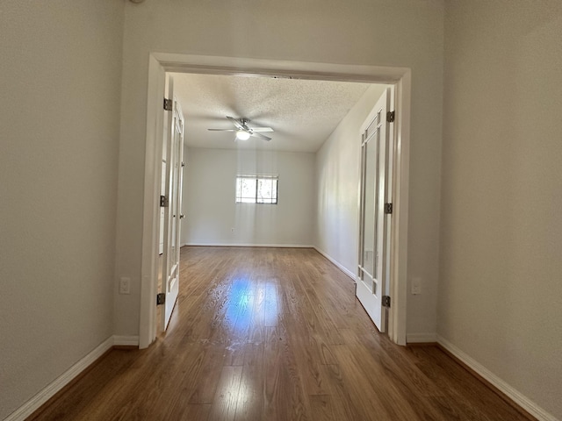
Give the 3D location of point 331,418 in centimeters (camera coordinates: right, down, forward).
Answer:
(22, 91, 110)

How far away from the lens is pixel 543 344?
1112 mm

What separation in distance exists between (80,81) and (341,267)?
409 cm

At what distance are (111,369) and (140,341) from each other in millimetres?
233

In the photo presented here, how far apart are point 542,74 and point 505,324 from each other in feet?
4.01

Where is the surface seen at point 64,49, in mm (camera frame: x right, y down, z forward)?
(-1055, -786, 1233)

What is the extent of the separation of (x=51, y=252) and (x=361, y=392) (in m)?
1.65

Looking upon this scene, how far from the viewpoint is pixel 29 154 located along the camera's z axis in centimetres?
105

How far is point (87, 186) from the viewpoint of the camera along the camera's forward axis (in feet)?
4.66

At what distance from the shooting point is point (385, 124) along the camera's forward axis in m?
2.02

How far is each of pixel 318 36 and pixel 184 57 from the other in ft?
3.10

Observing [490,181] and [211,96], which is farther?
[211,96]

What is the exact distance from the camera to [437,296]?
1.83m

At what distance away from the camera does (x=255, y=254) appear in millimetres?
5832

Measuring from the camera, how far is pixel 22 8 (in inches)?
39.8

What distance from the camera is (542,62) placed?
1.17m

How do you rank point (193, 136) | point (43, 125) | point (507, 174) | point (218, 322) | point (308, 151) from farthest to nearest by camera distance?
point (308, 151)
point (193, 136)
point (218, 322)
point (507, 174)
point (43, 125)

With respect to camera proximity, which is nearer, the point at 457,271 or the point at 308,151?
the point at 457,271

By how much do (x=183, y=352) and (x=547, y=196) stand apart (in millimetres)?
2106

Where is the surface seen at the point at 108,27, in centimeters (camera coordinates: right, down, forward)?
(-107, -113, 157)

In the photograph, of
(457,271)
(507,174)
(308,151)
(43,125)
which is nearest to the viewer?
(43,125)

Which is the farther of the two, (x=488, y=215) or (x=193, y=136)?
(x=193, y=136)

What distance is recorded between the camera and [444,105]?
5.99ft
